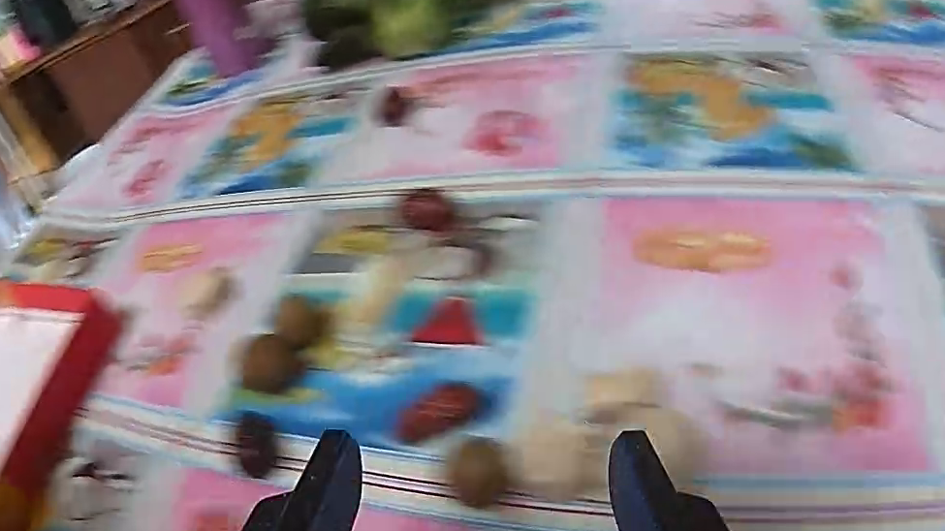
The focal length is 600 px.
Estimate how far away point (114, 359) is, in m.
0.270
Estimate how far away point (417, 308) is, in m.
0.243
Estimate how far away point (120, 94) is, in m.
1.382
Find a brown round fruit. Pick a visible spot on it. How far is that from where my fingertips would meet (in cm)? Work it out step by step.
Where the fingertips would meet: at (489, 452), depth ~ 12.9 cm
Brown round fruit: at (478, 471), depth ~ 16.6 cm
Ahead = object depth - fingertip depth = 16.6 - 12.9 = 3.7 cm
Right of the fingertips ~ -0.3 cm
Down from the fingertips ~ 1.6 cm
Straight-line distance = sqrt(ahead**2 + right**2 + down**2) = sqrt(3.7**2 + (-0.3)**2 + 1.6**2) = 4.0 cm
